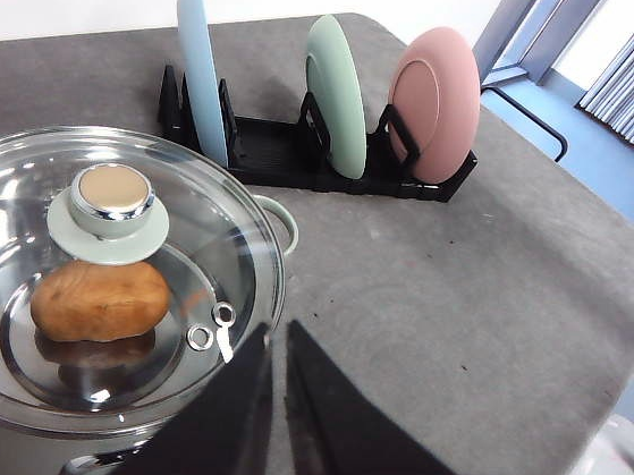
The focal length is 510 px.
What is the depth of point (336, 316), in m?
0.535
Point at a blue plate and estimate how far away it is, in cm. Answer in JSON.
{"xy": [192, 14], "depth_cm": 49.7}
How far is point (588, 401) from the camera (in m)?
0.561
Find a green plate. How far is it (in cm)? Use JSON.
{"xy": [332, 83], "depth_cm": 56.7}
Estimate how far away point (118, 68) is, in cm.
72.2
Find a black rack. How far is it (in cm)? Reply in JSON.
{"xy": [272, 153], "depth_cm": 68.6}
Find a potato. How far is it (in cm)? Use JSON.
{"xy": [85, 300], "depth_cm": 35.7}
